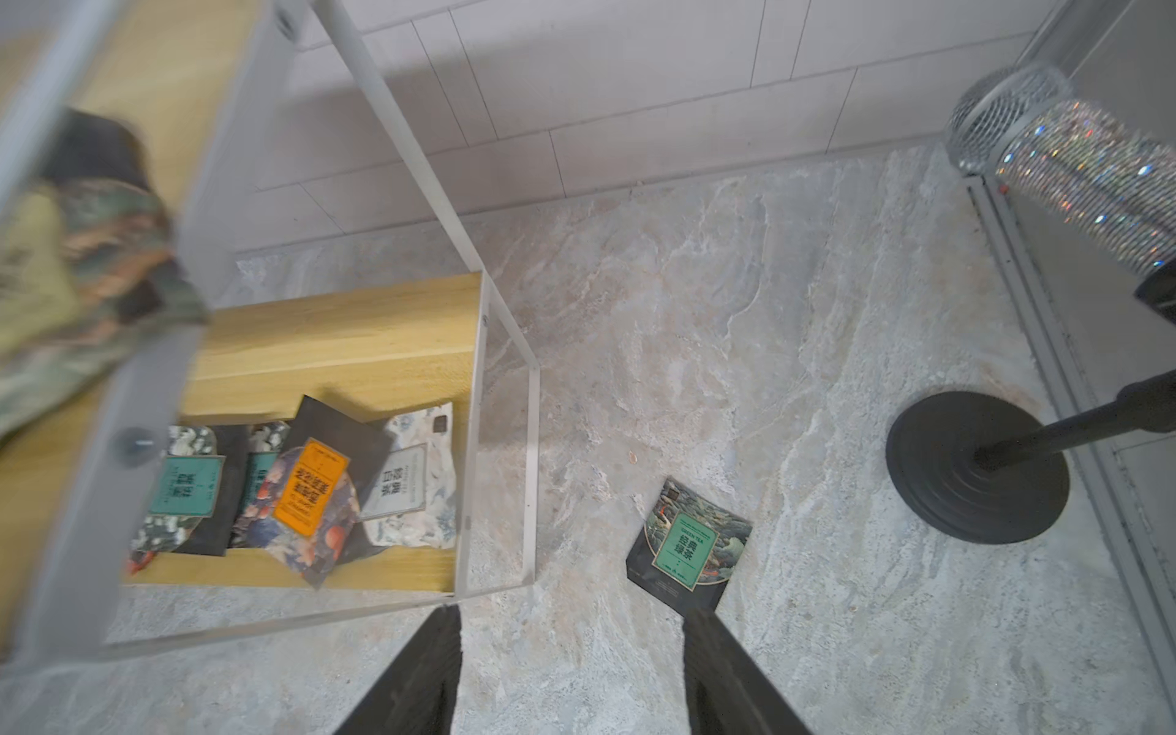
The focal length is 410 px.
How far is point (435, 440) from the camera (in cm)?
25.0
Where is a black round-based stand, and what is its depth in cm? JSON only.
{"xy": [986, 506], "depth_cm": 30.9}
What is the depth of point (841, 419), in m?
0.363
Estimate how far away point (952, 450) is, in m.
0.323
